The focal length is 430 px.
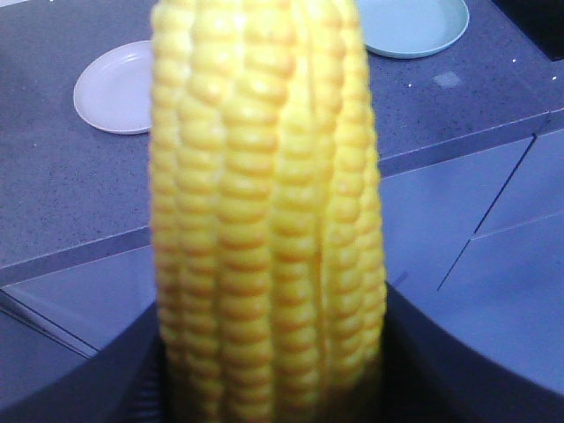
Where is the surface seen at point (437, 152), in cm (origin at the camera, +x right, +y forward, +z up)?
(23.5, 61.4, 5.7)

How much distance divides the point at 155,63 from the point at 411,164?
0.587 meters

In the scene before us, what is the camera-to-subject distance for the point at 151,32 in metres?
0.762

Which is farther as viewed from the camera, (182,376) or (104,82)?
(104,82)

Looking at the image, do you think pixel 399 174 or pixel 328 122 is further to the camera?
pixel 399 174

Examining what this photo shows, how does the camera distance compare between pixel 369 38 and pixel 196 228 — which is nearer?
pixel 196 228

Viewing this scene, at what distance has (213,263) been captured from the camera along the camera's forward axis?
0.079m

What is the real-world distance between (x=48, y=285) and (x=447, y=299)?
3.554 ft

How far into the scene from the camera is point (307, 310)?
0.269 ft

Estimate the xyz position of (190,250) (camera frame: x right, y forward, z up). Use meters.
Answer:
(-0.015, 0.080, -0.011)

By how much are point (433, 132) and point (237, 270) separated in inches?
22.88

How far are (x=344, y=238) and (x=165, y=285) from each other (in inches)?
1.42

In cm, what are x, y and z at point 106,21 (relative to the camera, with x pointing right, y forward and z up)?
(-29.9, 79.6, 31.3)

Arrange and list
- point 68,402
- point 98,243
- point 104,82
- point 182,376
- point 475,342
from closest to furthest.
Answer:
1. point 68,402
2. point 182,376
3. point 98,243
4. point 104,82
5. point 475,342

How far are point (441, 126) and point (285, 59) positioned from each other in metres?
0.586

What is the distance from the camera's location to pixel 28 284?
586 millimetres

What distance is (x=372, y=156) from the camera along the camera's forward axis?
0.289ft

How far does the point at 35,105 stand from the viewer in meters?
0.698

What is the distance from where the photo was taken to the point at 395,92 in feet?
2.119

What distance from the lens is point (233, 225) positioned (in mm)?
77

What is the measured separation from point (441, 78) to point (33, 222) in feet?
2.014

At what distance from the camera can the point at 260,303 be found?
0.262ft

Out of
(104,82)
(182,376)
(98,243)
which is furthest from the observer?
(104,82)
